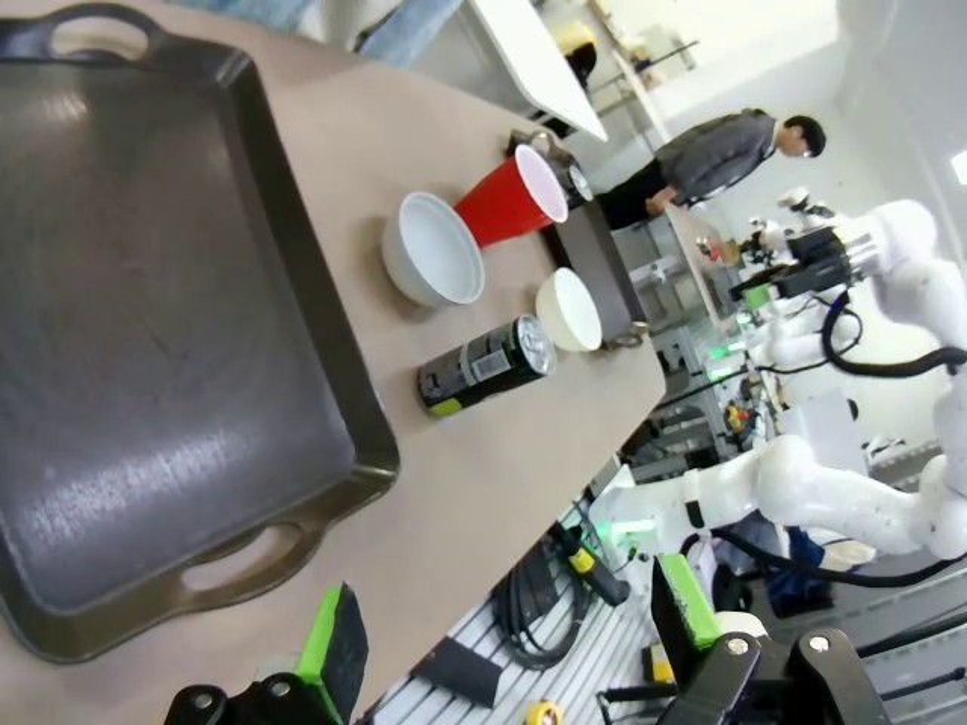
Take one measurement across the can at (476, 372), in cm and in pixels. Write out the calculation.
Real span ≈ 12.1 cm
Edges: (422, 398), (549, 338)
Span in pixels = sqrt((549 - 422)^2 + (398 - 338)^2) = 140 px
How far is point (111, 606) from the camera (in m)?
0.224
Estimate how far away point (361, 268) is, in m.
0.476
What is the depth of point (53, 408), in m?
0.231
